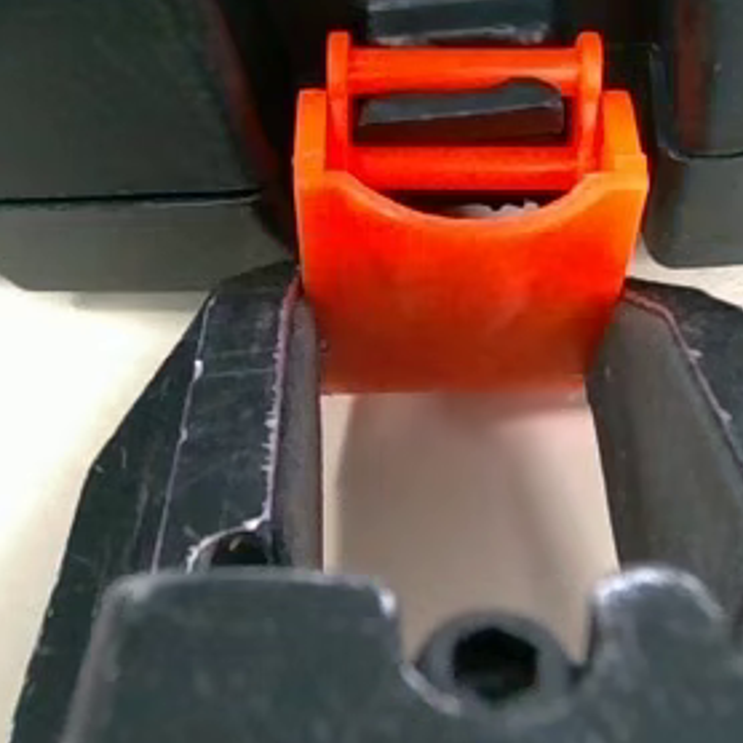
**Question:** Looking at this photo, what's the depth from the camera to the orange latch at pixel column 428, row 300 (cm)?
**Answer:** 9

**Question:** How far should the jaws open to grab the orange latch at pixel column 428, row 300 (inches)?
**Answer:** 1

